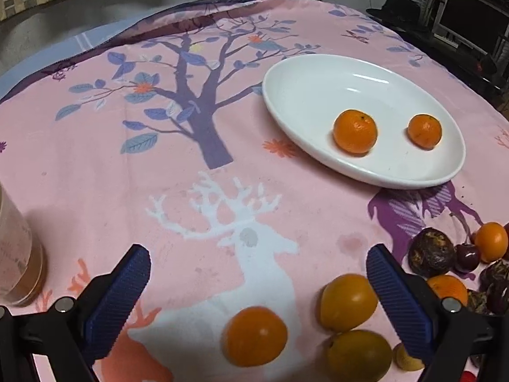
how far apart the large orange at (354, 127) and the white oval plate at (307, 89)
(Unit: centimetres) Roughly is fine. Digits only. 12
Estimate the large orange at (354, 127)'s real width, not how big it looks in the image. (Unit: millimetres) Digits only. 44
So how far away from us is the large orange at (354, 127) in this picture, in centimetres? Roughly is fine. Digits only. 25
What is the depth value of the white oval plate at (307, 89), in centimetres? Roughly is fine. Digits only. 34
